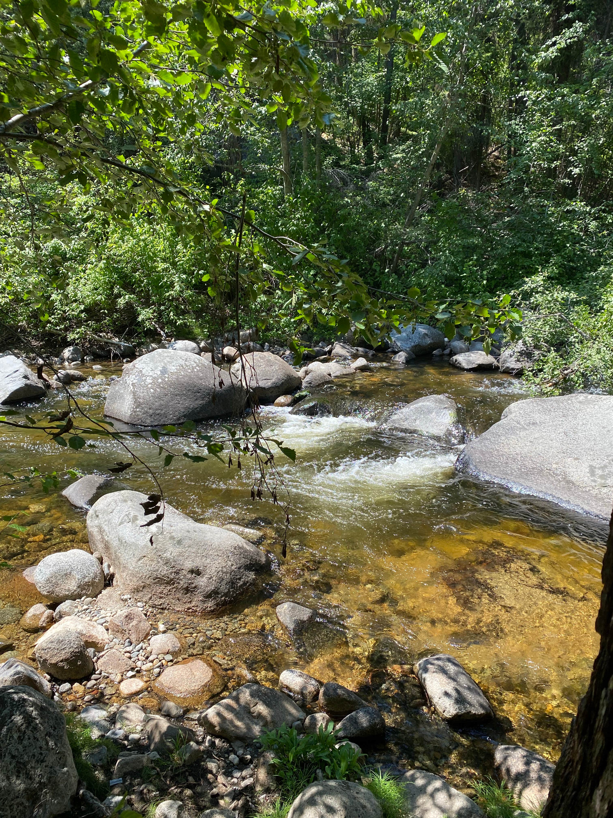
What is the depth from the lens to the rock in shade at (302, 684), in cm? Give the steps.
Edge pixels: (280, 674), (318, 696)
Physical size parallel to the image plane ≈ 29.0 cm
Size in pixels = √((318 - 280)² + (696 - 674)²) = 44 px
Focal length ≈ 520 px
Distance = focal length × physical size / size in pixels = 520 × 29.0 / 44 = 342.7 cm
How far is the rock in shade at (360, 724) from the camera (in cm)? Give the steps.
Edge pixels: (334, 730), (385, 721)
Physical size parallel to the image plane ≈ 30.3 cm
Size in pixels = √((385 - 334)² + (730 - 721)²) = 52 px
Distance = focal length × physical size / size in pixels = 520 × 30.3 / 52 = 303.0 cm
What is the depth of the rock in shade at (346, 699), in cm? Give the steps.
Edge pixels: (324, 684), (367, 706)
Physical size parallel to the image plane ≈ 31.0 cm
Size in pixels = √((367 - 324)² + (706 - 684)²) = 48 px
Distance = focal length × physical size / size in pixels = 520 × 31.0 / 48 = 335.8 cm
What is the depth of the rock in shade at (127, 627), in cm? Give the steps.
Edge pixels: (108, 627), (151, 627)
Physical size parallel to the image plane ≈ 31.8 cm
Size in pixels = 151 - 108 = 43 px
Distance = focal length × physical size / size in pixels = 520 × 31.8 / 43 = 384.6 cm
